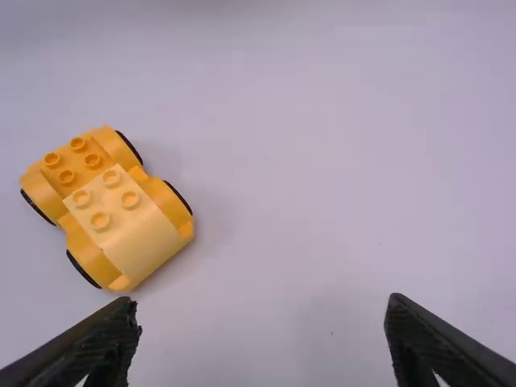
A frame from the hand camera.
**Is the target, the pale block, left or right of where the fingers are?**
Left.

**How far must the end effector move forward until its tips are level with the pale block?**
5.9 cm.

